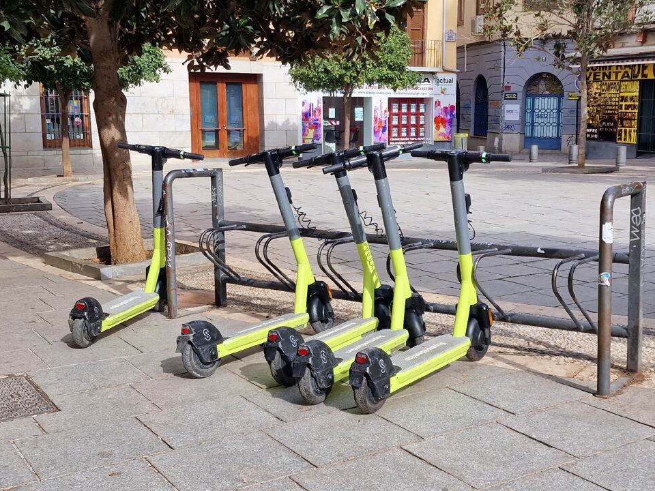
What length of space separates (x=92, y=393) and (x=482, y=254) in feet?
7.36

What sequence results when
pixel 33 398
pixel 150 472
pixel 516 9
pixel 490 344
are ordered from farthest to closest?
pixel 516 9, pixel 490 344, pixel 33 398, pixel 150 472

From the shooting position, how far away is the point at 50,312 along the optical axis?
6.09 metres

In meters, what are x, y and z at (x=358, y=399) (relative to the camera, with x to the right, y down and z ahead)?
(0.14, 0.72, 3.86)

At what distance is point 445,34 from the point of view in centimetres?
3016

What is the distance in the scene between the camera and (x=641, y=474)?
3.23 m

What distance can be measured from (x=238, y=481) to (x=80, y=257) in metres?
5.43

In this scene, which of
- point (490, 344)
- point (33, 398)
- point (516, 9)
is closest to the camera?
point (33, 398)

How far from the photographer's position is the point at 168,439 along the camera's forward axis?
145 inches

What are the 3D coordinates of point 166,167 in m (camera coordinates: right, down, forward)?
(-4.34, -2.11, 22.54)

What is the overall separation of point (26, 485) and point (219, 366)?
160 centimetres

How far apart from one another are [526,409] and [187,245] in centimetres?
513

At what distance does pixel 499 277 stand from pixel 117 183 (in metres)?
3.53

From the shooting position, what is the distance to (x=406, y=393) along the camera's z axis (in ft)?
13.9

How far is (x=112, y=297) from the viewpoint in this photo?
659 centimetres

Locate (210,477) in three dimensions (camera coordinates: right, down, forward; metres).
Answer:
(-0.46, 0.91, 3.29)

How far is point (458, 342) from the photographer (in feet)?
14.5

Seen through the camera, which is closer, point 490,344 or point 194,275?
point 490,344

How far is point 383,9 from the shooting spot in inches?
234

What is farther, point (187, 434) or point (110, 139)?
point (110, 139)

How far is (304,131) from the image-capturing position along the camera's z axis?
27.1m

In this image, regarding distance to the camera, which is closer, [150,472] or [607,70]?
[150,472]

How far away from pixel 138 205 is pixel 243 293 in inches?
295
